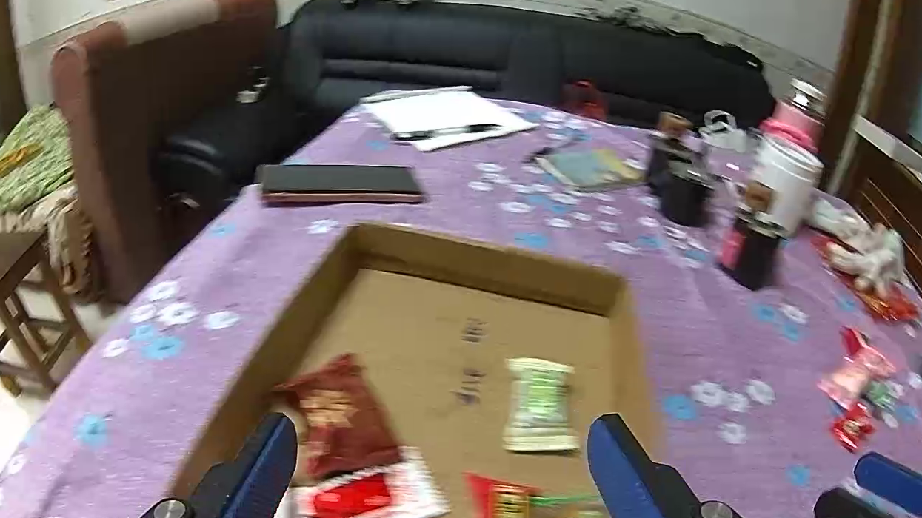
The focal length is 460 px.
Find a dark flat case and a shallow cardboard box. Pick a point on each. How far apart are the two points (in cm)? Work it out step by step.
Dark flat case: at (342, 185), depth ≈ 41.8 cm
Shallow cardboard box: at (375, 248), depth ≈ 33.2 cm
Difference across the image ≈ 8.4 cm
Depth difference = 41.8 − 33.2 = 8.6 cm
Total distance = √(difference across the image² + depth difference²) = √(8.4² + 8.6²) = 12.0 cm
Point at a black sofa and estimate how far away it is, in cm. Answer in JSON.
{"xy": [523, 52], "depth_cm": 129.6}
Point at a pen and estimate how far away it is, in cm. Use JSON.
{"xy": [482, 129], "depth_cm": 57.9}
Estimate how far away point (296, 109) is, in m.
1.432
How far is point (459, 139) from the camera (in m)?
0.551
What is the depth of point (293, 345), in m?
0.262
